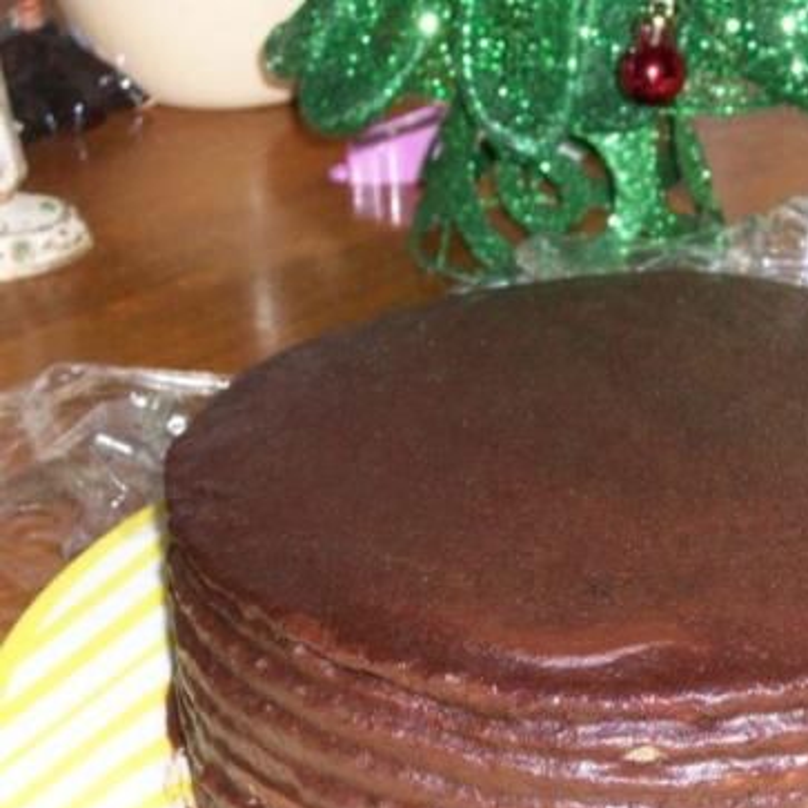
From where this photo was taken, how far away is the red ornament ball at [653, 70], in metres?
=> It's about 1.029 m away.
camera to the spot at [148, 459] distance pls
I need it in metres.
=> It's roughly 1.010 m from the lens.
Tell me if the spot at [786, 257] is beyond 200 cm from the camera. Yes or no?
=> no
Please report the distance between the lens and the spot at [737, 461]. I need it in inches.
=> Around 32.7 in.
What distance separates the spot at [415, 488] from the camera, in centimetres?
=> It's roughly 82.3 cm from the lens.
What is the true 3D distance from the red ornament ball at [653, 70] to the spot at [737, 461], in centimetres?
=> That's roughly 23.9 cm.
